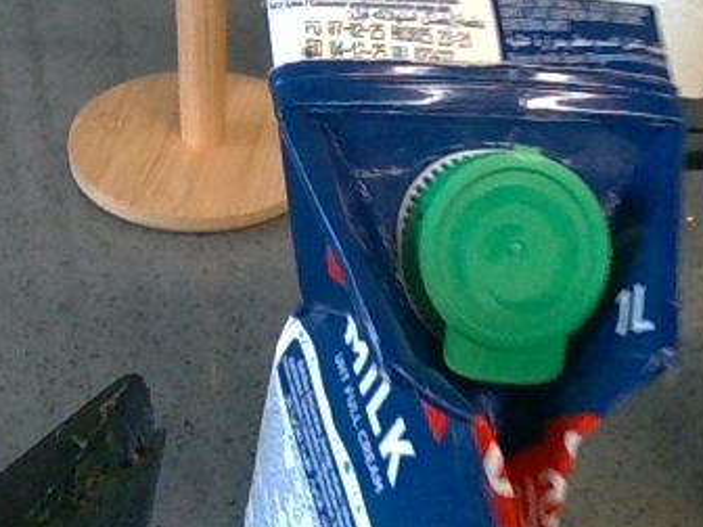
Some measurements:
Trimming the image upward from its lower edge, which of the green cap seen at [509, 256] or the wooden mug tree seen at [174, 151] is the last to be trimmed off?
the wooden mug tree
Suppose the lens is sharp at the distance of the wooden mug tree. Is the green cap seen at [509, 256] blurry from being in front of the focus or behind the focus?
in front of the focus
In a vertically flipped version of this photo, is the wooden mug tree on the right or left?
left
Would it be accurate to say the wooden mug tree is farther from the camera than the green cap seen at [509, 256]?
yes
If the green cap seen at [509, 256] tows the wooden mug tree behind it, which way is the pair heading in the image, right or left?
right
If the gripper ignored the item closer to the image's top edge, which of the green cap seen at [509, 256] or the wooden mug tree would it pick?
the green cap
